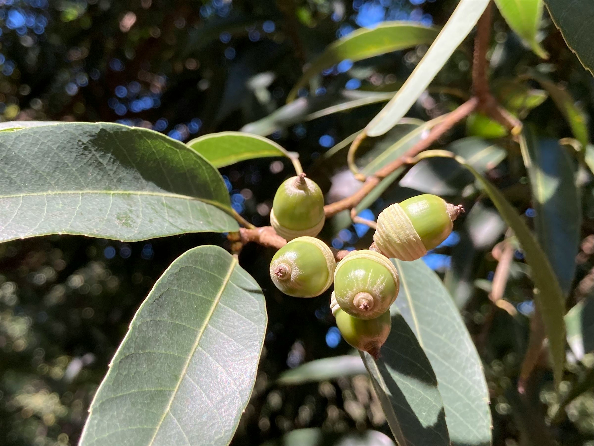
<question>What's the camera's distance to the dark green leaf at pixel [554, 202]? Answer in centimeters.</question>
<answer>The dark green leaf at pixel [554, 202] sits about 17.4 centimeters away.</answer>
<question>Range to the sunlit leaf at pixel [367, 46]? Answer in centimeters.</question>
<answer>It's roughly 20.8 centimeters from the lens.</answer>
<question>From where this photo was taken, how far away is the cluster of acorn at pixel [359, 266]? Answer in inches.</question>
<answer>Roughly 4.5 inches from the viewpoint.</answer>
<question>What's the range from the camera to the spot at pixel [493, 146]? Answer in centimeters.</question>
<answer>Looks like 21.2 centimeters.</answer>
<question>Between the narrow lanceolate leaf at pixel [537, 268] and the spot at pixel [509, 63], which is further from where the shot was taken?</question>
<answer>the spot at pixel [509, 63]</answer>
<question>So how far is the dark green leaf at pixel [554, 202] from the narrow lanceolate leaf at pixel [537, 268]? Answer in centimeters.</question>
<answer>Approximately 3.3 centimeters.</answer>
